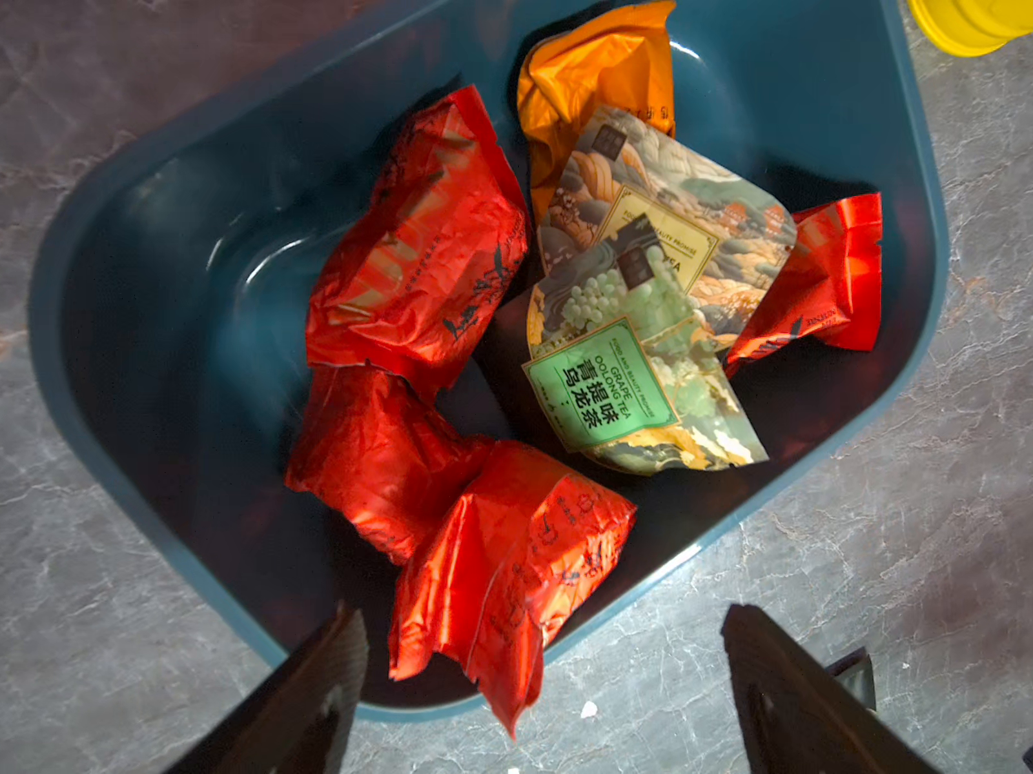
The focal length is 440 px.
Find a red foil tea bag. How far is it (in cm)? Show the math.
Pixel: (522, 552)
Opposite edges: (430, 543), (564, 620)
Span in the image = √((564 - 430)² + (620 - 543)²) = 155 px
Physical span ≈ 4.3 cm
Distance from the camera = focal length · physical span / span in the image = 440 · 4.3 / 155 = 12.2 cm
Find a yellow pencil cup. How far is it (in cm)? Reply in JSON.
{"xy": [966, 28], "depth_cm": 19.6}
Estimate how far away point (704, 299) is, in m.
0.149
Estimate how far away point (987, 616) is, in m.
0.293
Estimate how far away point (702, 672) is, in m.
0.242
